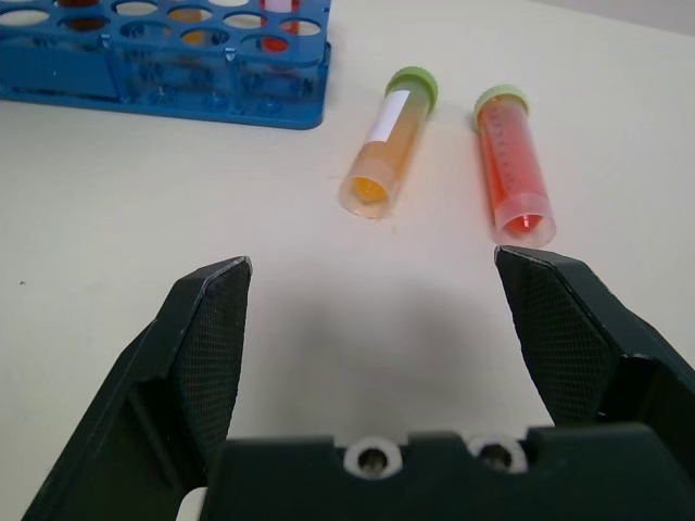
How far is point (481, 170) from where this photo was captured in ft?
0.83

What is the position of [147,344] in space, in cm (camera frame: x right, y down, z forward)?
(-2.9, 1.3, 6.4)

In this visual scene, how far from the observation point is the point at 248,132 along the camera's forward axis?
0.868ft

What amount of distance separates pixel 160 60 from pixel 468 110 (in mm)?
201

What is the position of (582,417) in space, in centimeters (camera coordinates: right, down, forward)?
(3.9, 2.6, 6.9)

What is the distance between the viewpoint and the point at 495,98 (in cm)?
26.8

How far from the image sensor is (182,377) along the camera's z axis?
63 mm

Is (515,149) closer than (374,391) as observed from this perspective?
No

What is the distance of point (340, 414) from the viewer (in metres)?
0.14

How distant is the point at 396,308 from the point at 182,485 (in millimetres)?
120

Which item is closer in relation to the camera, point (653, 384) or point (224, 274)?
point (653, 384)

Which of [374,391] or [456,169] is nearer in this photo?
[374,391]

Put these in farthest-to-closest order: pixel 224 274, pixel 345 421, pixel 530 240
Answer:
pixel 530 240 → pixel 345 421 → pixel 224 274

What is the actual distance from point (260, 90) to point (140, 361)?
0.24 metres

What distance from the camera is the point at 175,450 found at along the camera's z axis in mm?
65

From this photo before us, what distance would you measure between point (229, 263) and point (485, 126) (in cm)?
21.6

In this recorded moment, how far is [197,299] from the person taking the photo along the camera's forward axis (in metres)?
0.07

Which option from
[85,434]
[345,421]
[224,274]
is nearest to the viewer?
[85,434]

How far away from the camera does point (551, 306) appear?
7.7cm

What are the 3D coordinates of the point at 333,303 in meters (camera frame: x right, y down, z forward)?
(-0.003, 0.018, 0.175)

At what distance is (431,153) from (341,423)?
0.18m

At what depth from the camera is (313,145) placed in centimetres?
25.9
